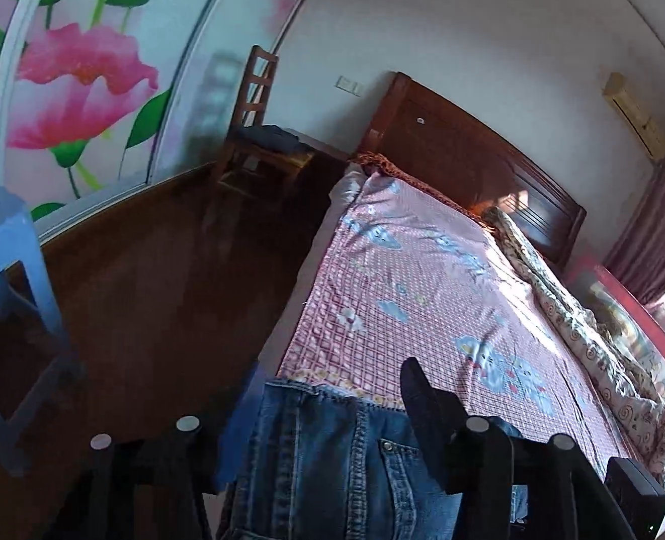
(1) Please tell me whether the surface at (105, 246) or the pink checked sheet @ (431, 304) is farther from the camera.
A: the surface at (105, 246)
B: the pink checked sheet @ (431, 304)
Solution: A
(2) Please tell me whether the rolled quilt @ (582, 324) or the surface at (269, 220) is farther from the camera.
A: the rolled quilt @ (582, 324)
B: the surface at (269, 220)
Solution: B
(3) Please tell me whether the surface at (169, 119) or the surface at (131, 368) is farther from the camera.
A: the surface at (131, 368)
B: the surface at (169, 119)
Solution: B
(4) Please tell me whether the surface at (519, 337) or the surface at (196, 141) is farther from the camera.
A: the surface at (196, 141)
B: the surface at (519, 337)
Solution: A
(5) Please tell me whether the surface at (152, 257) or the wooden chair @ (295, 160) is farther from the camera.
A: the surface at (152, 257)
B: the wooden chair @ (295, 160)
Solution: B
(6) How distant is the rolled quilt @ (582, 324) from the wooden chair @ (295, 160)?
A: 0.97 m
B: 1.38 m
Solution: B
